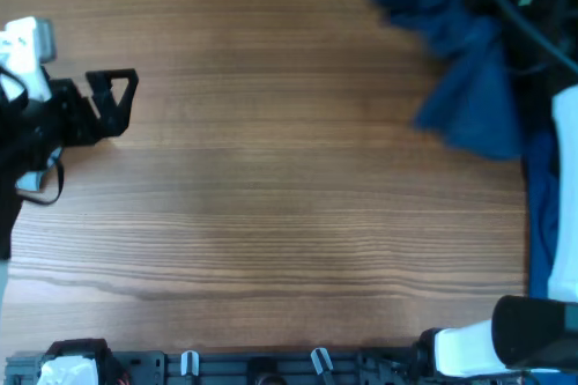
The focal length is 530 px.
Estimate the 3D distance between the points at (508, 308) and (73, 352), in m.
0.51
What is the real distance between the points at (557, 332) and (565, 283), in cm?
4.3
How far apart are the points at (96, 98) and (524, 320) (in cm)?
44.2
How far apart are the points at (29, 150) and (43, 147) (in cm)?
1.7
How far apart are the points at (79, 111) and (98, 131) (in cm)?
3.2
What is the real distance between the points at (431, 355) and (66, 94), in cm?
55.6
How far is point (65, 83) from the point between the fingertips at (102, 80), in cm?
4.9
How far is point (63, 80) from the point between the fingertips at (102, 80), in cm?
5.0
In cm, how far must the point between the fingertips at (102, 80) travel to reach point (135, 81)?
5.2
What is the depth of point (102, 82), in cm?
52.2
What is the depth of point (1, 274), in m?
0.42
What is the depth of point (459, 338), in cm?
63.2
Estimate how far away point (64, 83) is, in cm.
62.9
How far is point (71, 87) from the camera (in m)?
0.51
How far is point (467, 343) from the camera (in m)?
0.61
